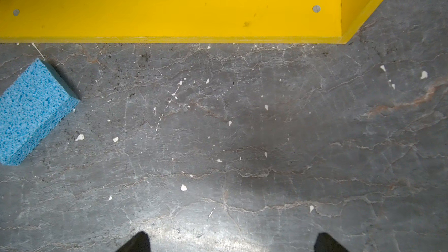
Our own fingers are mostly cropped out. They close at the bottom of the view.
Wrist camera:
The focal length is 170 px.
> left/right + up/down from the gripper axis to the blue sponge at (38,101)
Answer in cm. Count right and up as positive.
-26.3, 3.3
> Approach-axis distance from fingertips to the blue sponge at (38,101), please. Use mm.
161
